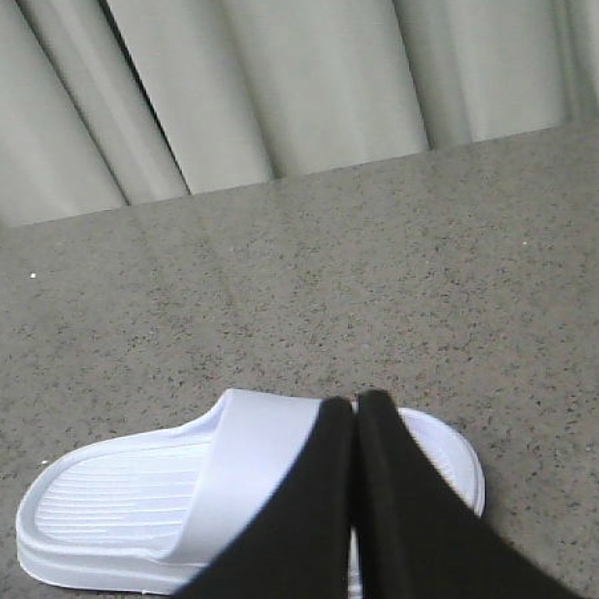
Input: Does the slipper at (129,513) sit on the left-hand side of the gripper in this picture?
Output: Yep.
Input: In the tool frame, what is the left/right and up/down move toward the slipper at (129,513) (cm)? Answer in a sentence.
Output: In the gripper's own frame, pointing the fingers straight at the slipper at (129,513) calls for a shift of 11 cm to the left and 16 cm down.
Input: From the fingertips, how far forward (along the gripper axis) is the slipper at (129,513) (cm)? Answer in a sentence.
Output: The remaining forward travel before the fingers are even with the slipper at (129,513) is 17 cm.
